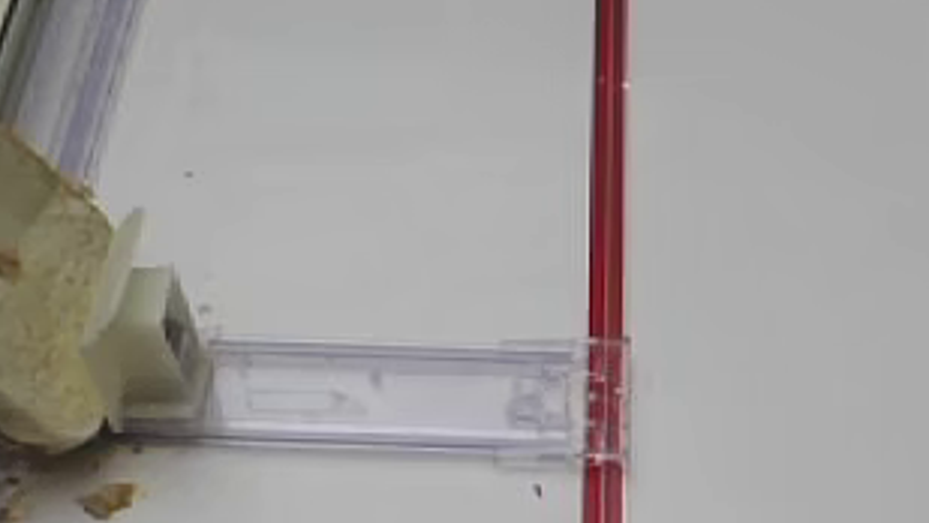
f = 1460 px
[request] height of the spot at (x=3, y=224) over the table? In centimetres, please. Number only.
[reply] 5
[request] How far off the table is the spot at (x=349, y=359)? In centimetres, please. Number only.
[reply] 0
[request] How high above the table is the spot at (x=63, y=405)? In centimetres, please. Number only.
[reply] 3
